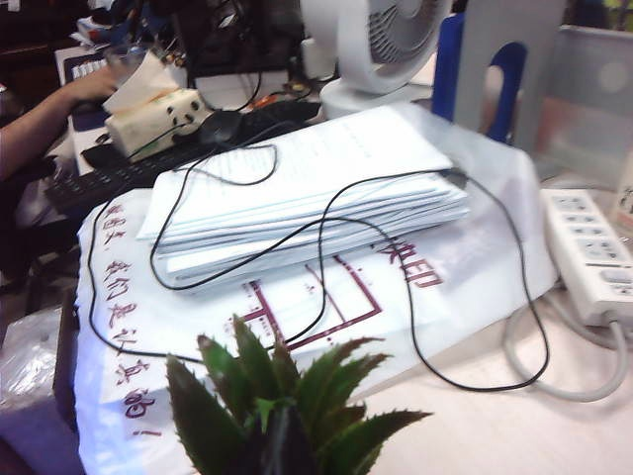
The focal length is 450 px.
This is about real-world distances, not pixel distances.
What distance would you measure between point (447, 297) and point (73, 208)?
0.493m

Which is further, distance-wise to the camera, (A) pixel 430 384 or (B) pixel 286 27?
(B) pixel 286 27

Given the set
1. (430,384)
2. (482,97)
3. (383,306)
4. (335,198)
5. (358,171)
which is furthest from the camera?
(482,97)

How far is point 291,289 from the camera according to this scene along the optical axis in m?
0.421

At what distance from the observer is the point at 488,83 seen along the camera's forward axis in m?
0.599

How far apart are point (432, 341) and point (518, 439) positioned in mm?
91

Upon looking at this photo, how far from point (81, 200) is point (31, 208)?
618 millimetres

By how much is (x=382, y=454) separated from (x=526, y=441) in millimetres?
102

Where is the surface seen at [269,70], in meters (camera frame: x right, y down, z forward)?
(-0.105, -0.328, 0.897)

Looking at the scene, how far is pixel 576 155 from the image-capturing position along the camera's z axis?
0.599 meters

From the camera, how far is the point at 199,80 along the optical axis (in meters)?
0.876

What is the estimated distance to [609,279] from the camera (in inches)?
14.95

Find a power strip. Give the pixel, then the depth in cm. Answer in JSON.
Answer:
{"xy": [593, 252], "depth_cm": 41.1}

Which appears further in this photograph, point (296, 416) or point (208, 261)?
point (208, 261)

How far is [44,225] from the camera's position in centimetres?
110.8

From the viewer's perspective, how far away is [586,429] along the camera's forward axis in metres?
0.322

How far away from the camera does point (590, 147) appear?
576mm

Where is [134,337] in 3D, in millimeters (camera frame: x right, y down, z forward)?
(-160, 87, 385)
